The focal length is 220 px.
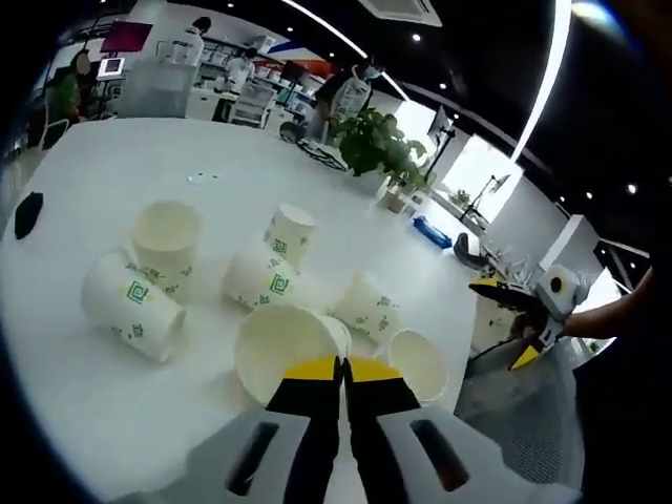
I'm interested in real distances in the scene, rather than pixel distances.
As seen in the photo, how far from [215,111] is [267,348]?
308.4 cm

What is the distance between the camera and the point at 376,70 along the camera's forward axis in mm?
1299

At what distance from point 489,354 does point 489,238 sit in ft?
18.099

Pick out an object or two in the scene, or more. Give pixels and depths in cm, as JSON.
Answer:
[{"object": "cream paper cup", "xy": [281, 347], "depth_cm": 12.2}]

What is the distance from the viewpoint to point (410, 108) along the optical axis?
5.195m

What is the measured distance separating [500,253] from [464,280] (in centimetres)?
477.9

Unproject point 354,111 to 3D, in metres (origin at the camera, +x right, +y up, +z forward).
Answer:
(0.106, 1.124, 1.536)

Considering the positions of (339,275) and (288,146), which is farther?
(288,146)

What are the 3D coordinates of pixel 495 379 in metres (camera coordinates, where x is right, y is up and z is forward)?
(0.268, -0.223, 0.268)

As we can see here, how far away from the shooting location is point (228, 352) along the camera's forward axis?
6.91 inches

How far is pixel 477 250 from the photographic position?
1185 millimetres

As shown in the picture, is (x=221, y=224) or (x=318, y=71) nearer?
(x=221, y=224)

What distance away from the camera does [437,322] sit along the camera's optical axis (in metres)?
0.380

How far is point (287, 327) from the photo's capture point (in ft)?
0.406

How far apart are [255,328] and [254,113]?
122.44 inches

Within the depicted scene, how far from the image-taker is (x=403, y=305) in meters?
0.376

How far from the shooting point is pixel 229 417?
5.05 inches

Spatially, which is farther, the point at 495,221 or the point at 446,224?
the point at 495,221
